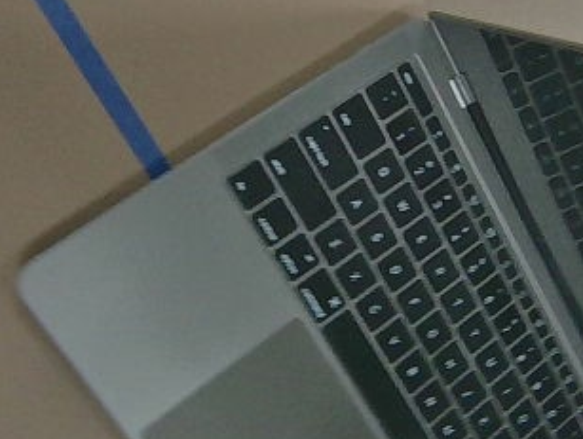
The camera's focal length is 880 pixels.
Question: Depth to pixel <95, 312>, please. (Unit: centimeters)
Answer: 37.2

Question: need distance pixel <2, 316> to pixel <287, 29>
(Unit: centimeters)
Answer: 16.7

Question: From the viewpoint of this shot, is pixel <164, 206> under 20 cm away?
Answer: no

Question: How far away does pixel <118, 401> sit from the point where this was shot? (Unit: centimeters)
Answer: 38.2

